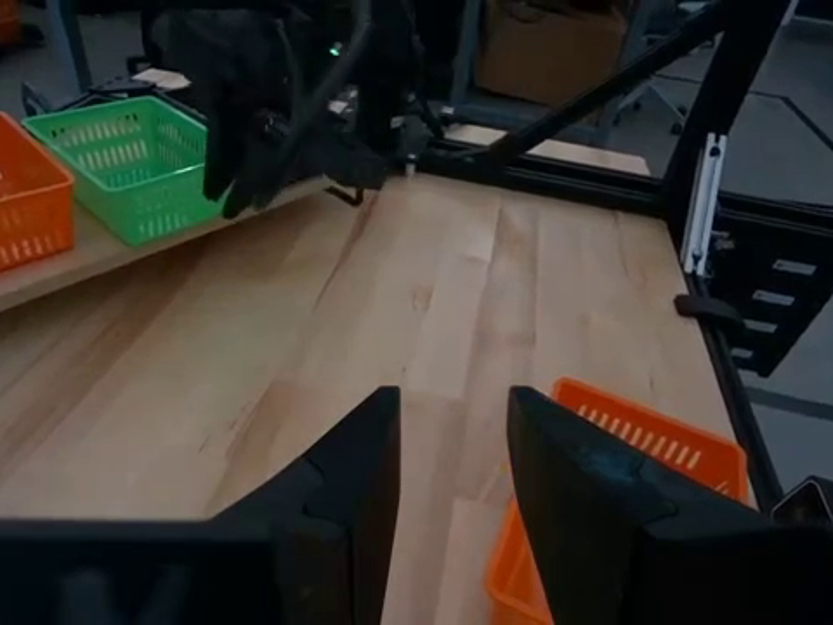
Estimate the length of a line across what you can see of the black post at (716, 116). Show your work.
Actual span: about 4.5 cm
Opposite edges: (691, 106), (731, 123)
Apparent span = sqrt((731 - 691)^2 + (123 - 106)^2) = 43 px
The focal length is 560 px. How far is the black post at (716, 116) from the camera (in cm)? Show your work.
Depth = focal length * actual span / apparent span = 560 * 4.5 / 43 = 58.6 cm
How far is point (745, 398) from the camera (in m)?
0.445
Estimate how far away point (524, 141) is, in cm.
65.0
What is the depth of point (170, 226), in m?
0.448
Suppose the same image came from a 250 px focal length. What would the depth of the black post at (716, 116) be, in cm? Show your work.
Depth = focal length * actual span / apparent span = 250 * 4.5 / 43 = 26.2 cm
